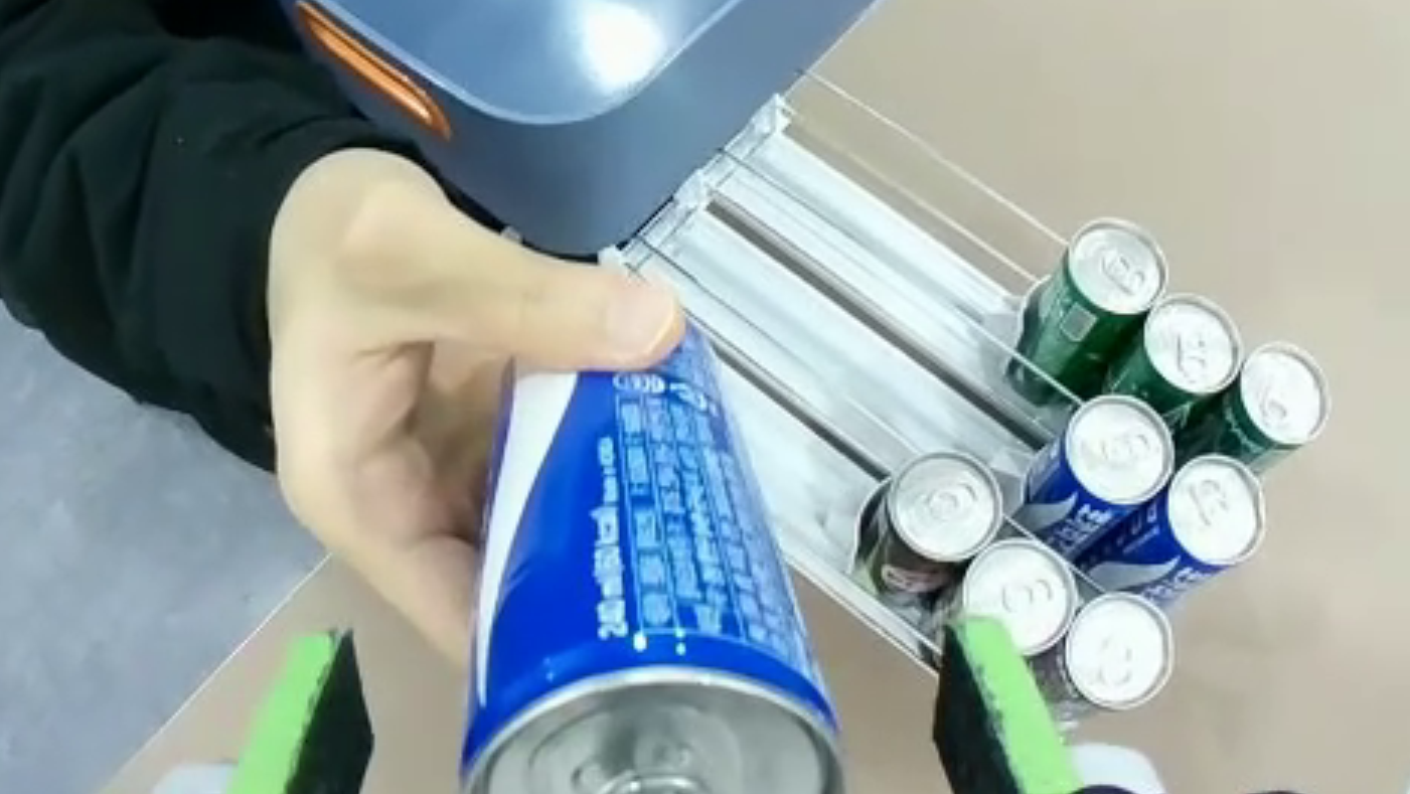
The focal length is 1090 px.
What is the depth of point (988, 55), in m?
0.724
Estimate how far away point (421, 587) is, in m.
0.238
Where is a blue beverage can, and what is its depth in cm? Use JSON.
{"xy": [650, 632], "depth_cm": 12.3}
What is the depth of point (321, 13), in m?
0.366
